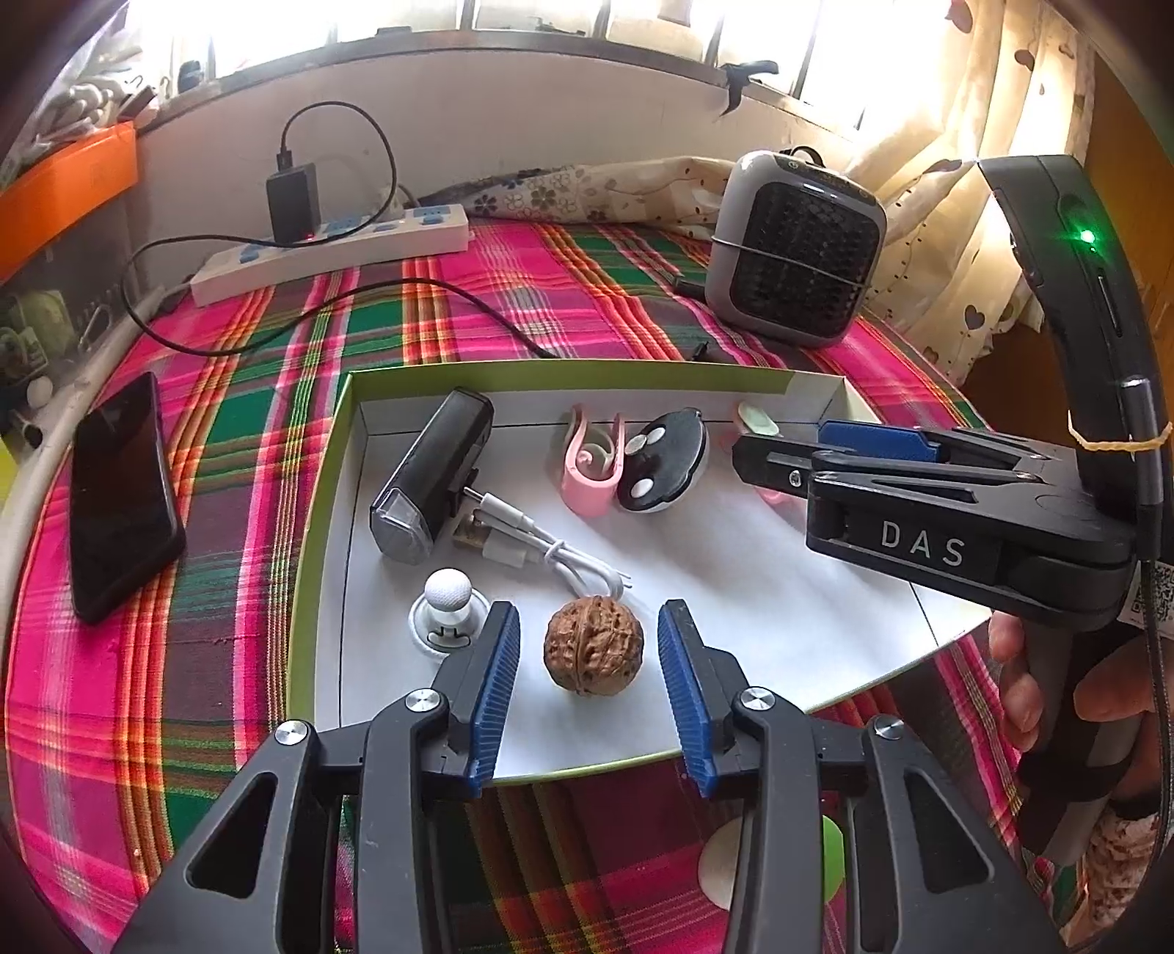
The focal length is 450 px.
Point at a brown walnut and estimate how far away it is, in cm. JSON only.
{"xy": [593, 650], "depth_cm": 11.5}
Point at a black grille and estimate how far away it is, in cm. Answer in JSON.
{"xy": [792, 223], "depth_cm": 22.7}
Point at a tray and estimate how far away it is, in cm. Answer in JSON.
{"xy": [813, 627], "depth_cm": 15.3}
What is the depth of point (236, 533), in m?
0.143
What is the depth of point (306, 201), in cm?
25.3
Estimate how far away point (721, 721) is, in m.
0.072
